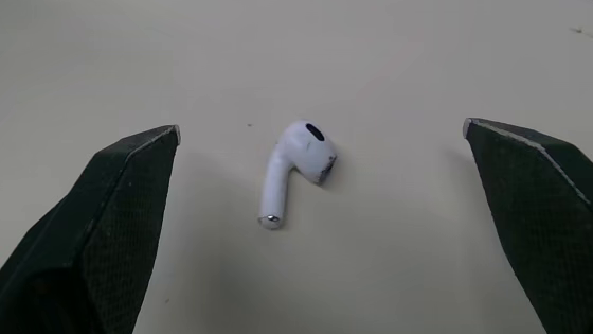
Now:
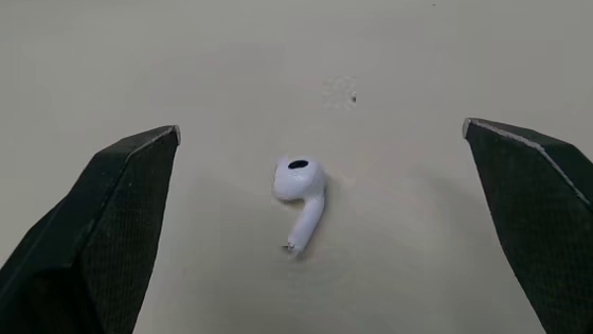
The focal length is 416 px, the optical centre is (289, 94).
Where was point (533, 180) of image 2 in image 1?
on the gripper
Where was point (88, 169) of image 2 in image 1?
on the gripper
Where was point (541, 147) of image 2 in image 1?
on the gripper
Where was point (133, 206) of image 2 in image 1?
on the gripper
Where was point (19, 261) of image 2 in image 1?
on the gripper
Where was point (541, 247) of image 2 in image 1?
on the gripper
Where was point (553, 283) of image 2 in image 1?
on the gripper
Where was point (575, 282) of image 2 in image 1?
on the gripper
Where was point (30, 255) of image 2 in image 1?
on the gripper
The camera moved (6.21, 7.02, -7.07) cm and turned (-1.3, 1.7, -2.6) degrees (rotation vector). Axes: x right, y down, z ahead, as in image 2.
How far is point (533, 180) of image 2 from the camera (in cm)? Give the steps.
Match in image 1: it moves with the camera, so can't triangulate
Depth ≈ 7.5 cm
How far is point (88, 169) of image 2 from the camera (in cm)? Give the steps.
Match in image 1: it moves with the camera, so can't triangulate
Depth ≈ 7.1 cm
